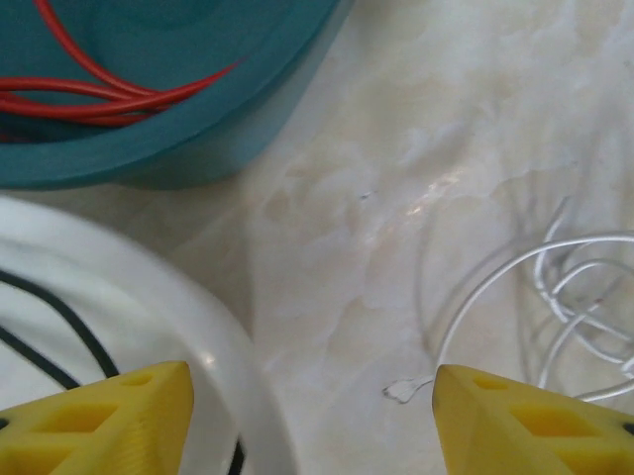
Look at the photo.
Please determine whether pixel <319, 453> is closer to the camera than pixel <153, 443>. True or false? False
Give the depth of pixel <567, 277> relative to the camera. 11.9 cm
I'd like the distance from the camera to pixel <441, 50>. 12.3 cm
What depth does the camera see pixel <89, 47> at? 11.8 cm
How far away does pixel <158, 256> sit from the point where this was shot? 11.6 cm
